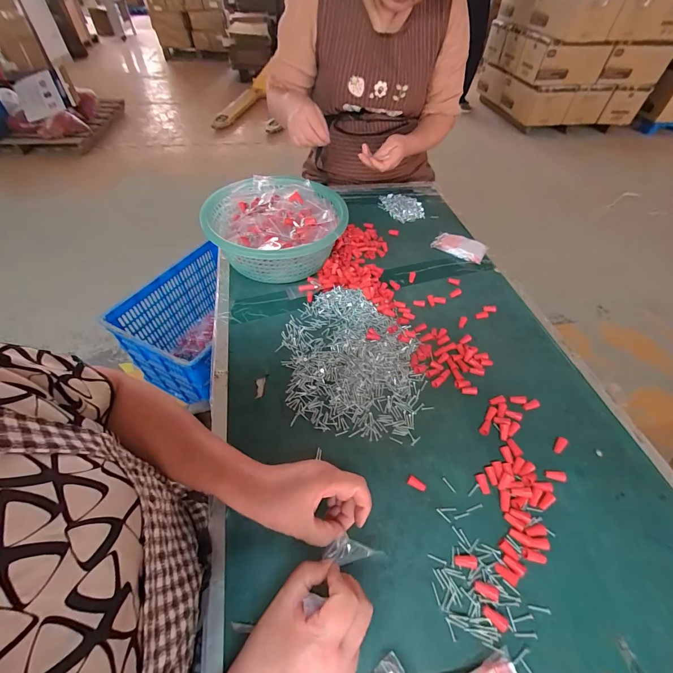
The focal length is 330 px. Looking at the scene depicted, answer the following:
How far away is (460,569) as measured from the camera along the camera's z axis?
354mm

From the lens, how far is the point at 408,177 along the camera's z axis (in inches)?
40.52

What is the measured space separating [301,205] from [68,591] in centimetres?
65.4

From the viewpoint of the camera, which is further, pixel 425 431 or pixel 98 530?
pixel 425 431

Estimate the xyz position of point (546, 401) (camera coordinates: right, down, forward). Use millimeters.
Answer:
(320, 99, 494)

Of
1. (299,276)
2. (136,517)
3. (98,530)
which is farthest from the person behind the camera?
(299,276)

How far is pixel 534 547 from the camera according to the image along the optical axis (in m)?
0.368

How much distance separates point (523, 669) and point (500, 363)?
37.1 cm

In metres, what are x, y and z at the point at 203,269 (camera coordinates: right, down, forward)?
(-0.639, -0.323, 1.567)

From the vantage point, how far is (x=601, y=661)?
1.027 ft

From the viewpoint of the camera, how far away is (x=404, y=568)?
0.355 meters

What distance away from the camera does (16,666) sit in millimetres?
154

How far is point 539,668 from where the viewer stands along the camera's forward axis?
1.007 ft

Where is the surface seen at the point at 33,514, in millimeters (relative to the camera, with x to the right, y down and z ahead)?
(-169, 99, 181)

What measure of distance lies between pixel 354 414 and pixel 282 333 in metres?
0.193

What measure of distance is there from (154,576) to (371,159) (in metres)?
0.868

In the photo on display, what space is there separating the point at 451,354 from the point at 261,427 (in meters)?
0.326

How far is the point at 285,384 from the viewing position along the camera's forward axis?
499 mm

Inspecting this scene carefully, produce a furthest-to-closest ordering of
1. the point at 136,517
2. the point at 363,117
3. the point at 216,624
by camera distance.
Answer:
1. the point at 363,117
2. the point at 216,624
3. the point at 136,517

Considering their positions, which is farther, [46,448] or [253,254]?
[253,254]

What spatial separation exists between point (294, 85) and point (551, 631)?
1.223 metres

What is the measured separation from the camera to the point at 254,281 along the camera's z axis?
0.651 metres

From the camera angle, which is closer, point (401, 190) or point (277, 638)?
point (277, 638)
